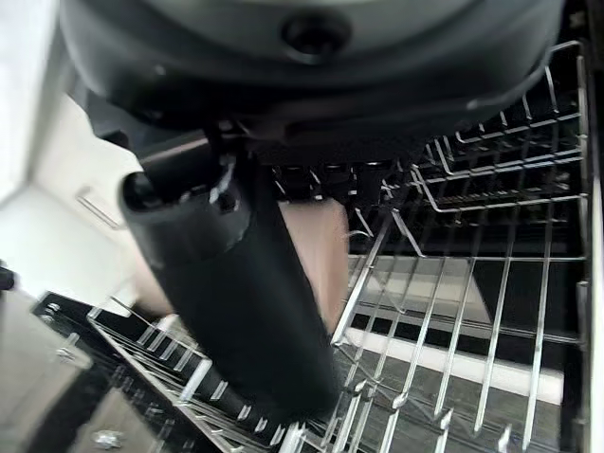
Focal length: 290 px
Between point (316,342) and point (217,272), the one lying at greater depth is point (316,342).
Between point (321,362) and point (233,300), the one lying at greater depth is point (321,362).
Between point (287,293) and point (308,114), the one lying at greater depth is point (287,293).
From the lens, point (144,224) is about 5.2cm away.
